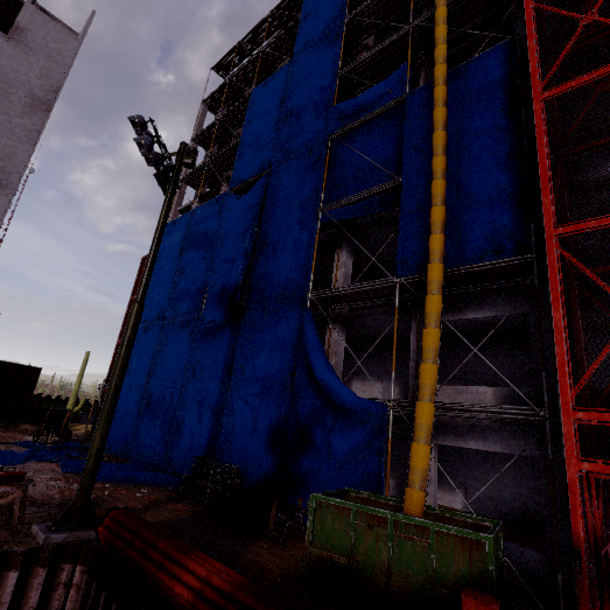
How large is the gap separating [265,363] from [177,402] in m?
6.57

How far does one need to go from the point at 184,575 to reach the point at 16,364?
3854 centimetres

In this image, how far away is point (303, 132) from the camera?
62.4ft

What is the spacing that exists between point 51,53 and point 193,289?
86.6 feet

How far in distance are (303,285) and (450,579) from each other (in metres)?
10.7

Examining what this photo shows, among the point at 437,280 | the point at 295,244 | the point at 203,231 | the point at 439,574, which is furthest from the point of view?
the point at 203,231

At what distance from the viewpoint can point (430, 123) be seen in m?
13.4

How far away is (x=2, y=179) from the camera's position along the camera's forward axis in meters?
27.6

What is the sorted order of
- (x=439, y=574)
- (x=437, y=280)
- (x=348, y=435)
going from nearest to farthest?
(x=439, y=574)
(x=437, y=280)
(x=348, y=435)

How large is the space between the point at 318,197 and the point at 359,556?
13269mm

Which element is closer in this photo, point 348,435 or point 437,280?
point 437,280

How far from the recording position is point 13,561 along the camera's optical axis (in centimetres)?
764

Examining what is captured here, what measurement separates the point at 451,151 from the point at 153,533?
44.0ft

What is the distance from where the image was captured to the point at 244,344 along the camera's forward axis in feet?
55.4

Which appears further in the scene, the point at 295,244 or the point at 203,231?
the point at 203,231

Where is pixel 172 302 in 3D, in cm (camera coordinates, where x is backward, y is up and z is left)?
(-2328, 17, 823)

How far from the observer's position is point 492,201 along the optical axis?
1082 cm

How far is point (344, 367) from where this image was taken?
2009cm

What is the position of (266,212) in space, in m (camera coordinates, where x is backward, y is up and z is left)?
(-19.05, 4.74, 1.96)

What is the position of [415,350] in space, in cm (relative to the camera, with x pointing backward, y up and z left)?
(-1299, -157, -387)

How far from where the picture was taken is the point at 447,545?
6.82 metres

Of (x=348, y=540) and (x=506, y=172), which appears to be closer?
(x=348, y=540)

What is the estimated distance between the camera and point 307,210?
16760 mm
